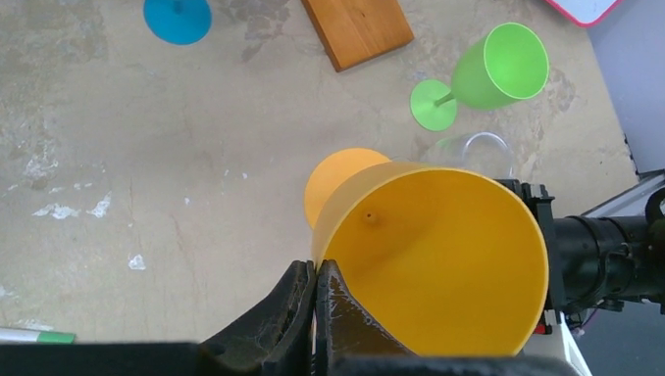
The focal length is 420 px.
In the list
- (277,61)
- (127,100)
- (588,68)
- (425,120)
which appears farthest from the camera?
(588,68)

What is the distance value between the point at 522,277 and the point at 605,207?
25.25 inches

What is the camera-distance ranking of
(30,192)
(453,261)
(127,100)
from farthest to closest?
(127,100) → (30,192) → (453,261)

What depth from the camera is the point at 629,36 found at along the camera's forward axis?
0.699 metres

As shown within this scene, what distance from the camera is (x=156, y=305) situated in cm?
45.6

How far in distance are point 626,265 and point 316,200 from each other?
0.331 meters

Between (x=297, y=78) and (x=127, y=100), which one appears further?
(x=297, y=78)

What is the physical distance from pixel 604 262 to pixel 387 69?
0.388 m

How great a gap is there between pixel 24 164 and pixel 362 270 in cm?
40.8

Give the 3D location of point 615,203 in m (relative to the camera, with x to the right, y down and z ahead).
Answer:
(0.465, 0.025, 0.678)

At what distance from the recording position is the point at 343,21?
54.1 cm

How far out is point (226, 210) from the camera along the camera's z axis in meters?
0.491

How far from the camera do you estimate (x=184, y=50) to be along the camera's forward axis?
19.48 inches

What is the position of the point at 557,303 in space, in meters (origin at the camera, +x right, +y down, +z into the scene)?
(0.138, 0.070, 0.252)

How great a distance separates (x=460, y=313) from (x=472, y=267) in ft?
0.064

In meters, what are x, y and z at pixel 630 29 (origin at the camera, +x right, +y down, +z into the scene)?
(0.497, -0.264, 0.693)

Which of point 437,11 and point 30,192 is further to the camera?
point 437,11

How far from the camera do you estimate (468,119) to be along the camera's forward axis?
610mm

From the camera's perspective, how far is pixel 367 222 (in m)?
0.205

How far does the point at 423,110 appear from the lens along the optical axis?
23.07 inches

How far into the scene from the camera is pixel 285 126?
524mm

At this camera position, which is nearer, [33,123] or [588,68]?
[33,123]

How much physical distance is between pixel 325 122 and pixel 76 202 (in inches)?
11.54
